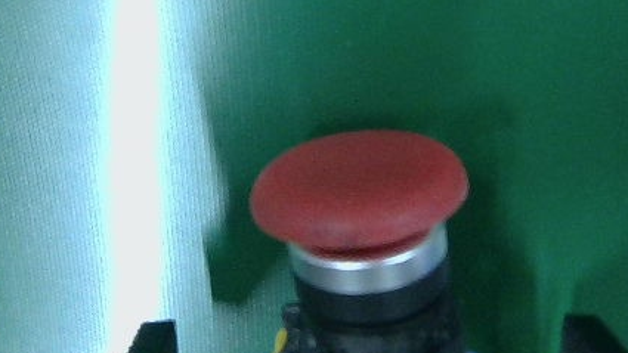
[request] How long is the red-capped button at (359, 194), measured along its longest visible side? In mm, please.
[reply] 40 mm
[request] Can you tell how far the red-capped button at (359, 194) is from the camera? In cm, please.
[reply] 12.2 cm
